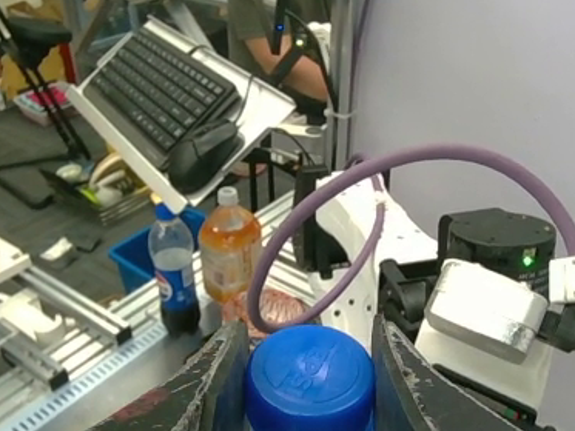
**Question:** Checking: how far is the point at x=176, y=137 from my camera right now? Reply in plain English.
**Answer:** About 787 mm.

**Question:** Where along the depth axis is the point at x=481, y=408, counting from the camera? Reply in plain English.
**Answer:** 91 mm or so.

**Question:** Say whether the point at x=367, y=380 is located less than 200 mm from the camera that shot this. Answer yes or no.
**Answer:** yes

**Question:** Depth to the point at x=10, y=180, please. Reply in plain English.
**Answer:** About 2962 mm from the camera.

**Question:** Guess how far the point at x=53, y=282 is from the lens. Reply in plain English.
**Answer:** I'd estimate 1077 mm.

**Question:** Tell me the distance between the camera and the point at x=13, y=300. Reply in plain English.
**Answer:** Roughly 1049 mm.

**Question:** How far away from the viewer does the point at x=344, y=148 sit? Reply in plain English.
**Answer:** 876 mm.

